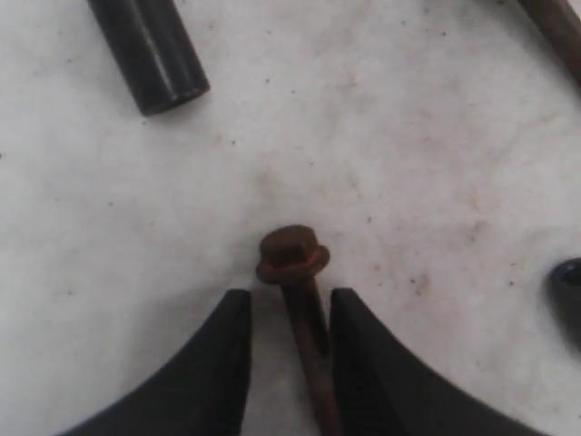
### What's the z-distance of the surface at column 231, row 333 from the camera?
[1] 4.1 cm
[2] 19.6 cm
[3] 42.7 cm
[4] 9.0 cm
4

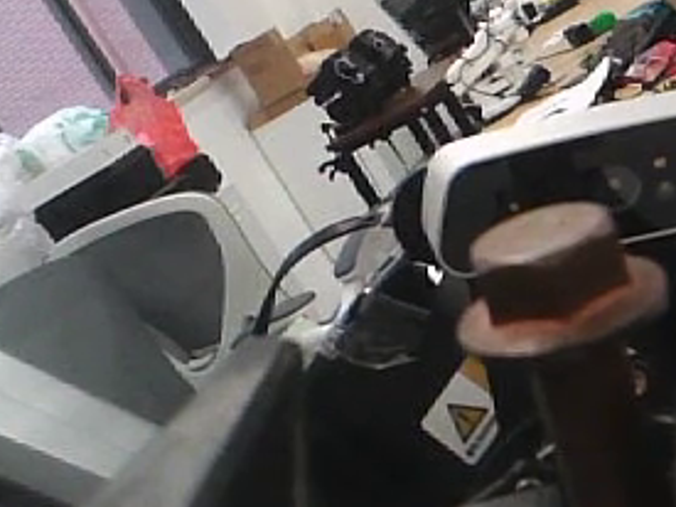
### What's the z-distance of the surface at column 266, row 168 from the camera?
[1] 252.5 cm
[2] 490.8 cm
2

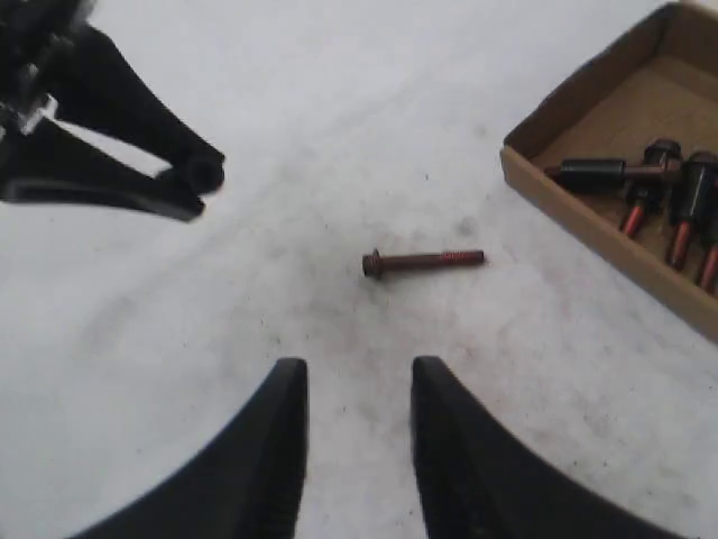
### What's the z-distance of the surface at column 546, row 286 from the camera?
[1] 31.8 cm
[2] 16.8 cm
1

